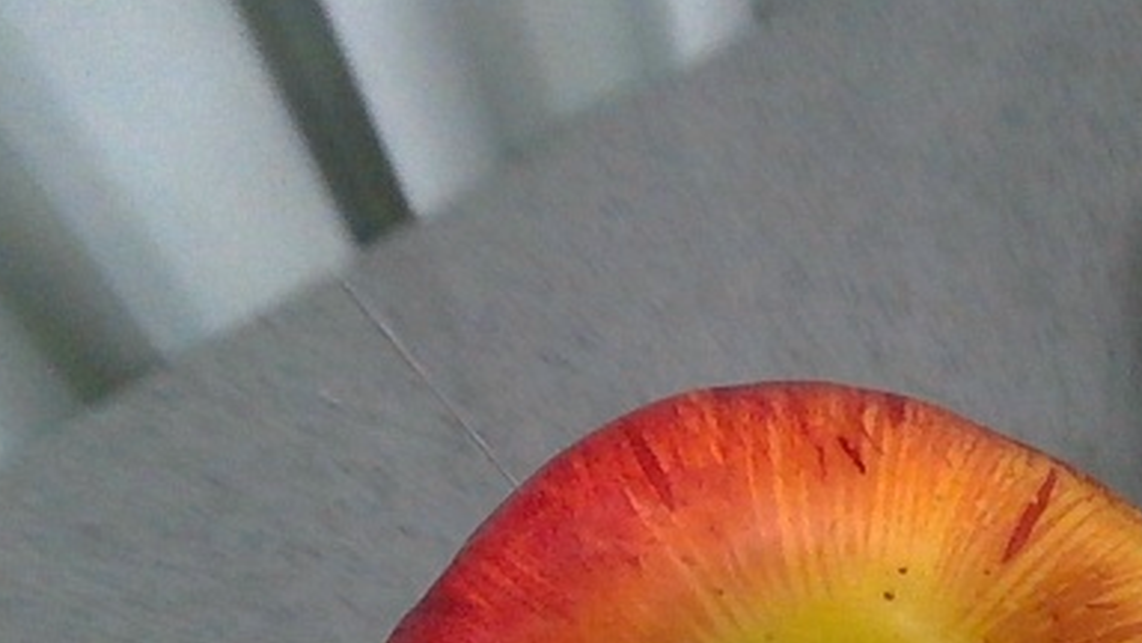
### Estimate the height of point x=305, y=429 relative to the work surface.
0.0 cm

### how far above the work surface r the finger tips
15.5 cm

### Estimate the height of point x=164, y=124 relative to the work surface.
6.6 cm

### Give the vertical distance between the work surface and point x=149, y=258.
2.2 cm

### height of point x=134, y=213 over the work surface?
3.9 cm

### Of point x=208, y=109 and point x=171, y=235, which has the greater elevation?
point x=208, y=109

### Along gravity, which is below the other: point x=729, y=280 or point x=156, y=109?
point x=729, y=280

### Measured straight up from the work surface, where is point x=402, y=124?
2.7 cm

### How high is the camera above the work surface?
24.5 cm

